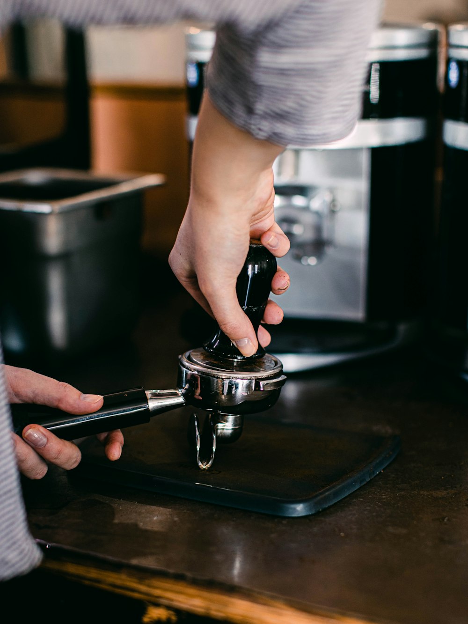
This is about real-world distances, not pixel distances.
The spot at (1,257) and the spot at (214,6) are 21.6in apart.
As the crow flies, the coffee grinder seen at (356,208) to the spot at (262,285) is 13.3in.
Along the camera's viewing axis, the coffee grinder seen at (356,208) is 43.8in out.
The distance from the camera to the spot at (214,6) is 24.2in.
